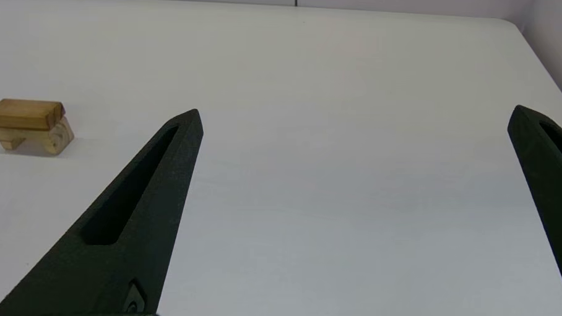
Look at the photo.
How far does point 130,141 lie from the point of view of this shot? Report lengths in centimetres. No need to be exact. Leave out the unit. 46
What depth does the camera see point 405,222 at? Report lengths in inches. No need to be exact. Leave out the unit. 15
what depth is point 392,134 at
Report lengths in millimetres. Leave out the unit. 458
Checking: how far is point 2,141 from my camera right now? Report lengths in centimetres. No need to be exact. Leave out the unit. 45
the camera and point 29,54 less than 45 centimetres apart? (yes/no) no
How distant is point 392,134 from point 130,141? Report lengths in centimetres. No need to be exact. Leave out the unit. 30
